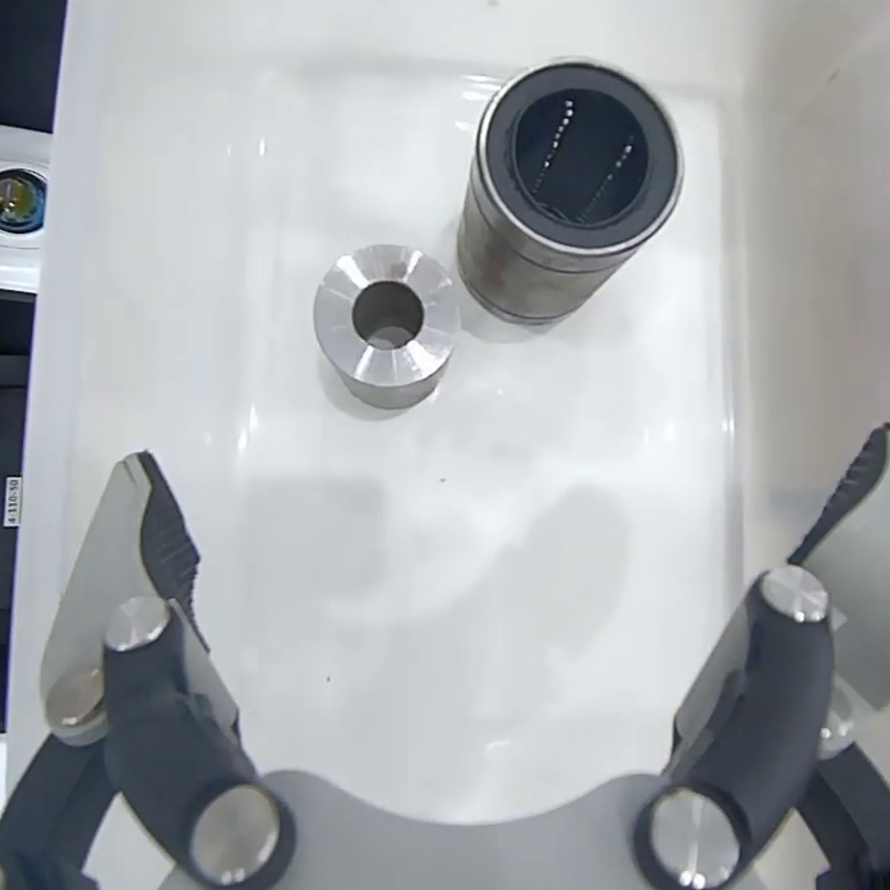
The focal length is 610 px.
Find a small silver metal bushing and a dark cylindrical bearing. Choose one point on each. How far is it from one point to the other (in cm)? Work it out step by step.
Small silver metal bushing: at (386, 308), depth ~ 16.3 cm
Dark cylindrical bearing: at (579, 167), depth ~ 16.6 cm
Gap across the image ~ 6.5 cm
Depth gap = 16.6 - 16.3 = 0.3 cm
Straight-line distance = sqrt(gap across the image**2 + depth gap**2) = sqrt(6.5**2 + 0.3**2) = 6.5 cm
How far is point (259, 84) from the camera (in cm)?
20.9
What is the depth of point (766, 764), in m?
0.067
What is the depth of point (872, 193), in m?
0.156
